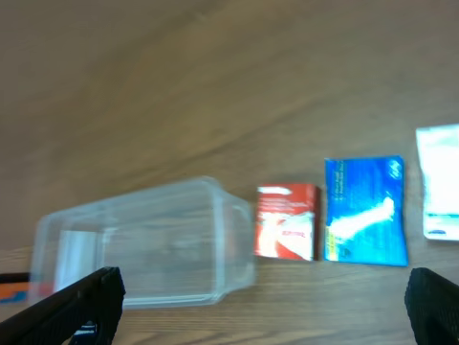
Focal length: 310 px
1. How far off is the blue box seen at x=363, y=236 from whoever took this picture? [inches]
12.6
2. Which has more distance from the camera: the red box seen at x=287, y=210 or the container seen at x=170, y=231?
container
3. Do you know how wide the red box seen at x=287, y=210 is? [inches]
2.8
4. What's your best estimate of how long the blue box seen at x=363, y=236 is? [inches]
4.3
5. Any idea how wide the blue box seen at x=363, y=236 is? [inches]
2.9
